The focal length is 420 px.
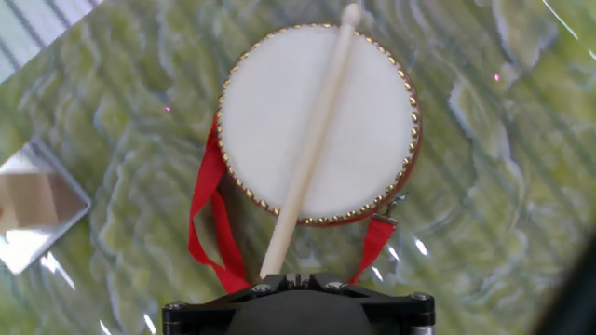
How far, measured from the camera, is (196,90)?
484 mm

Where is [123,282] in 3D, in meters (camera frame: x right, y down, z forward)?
(-0.207, 0.127, 0.492)

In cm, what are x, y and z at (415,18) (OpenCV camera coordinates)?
(12.6, -17.1, 46.6)

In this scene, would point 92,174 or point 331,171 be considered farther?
point 92,174

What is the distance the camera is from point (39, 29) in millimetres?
495

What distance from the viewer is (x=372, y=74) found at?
1.173ft

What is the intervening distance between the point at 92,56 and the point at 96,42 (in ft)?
0.055

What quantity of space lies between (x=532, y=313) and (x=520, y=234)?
87 mm

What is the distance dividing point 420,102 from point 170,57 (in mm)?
288

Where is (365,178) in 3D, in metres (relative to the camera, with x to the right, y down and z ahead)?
(0.055, 0.004, 0.359)

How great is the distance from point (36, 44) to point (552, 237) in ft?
2.059

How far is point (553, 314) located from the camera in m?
0.461

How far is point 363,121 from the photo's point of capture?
14.11 inches

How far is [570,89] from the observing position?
1.495 ft

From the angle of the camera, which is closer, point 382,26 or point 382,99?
point 382,99

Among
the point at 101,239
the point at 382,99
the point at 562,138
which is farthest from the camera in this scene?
the point at 101,239

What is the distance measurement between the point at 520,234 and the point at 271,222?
0.902ft

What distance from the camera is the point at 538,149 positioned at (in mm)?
459

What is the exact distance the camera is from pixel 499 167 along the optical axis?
0.463 m

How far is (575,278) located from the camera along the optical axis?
459mm

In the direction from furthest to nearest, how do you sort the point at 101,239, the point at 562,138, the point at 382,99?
the point at 101,239, the point at 562,138, the point at 382,99

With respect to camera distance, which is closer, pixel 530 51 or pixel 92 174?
pixel 530 51

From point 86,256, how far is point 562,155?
549mm
